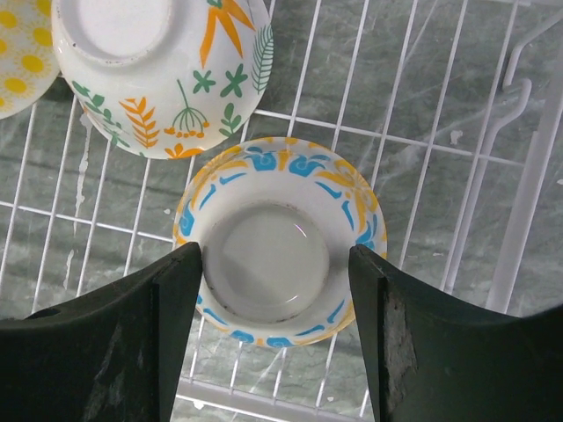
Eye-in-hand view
**Quick check: how far is the dish rack at [202, 393] from the blue-and-orange patterned bowl at [276, 211]? Roughly is fine. Tell me briefly.**
About 14 centimetres apart.

**Find the depth of the blue-and-orange patterned bowl at [276, 211]. Roughly is fine. Answer in a sentence.**
I'd say 14 centimetres.

**Need depth of the dish rack at [202, 393] from the camera. Roughly is fine. Tell me briefly.**
20 centimetres.

